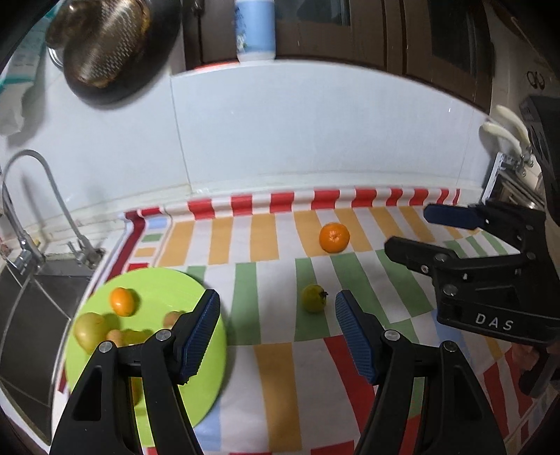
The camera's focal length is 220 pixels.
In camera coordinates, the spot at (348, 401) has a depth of 143 mm.
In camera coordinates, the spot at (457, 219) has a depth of 130 mm.
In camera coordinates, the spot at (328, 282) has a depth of 250 mm.
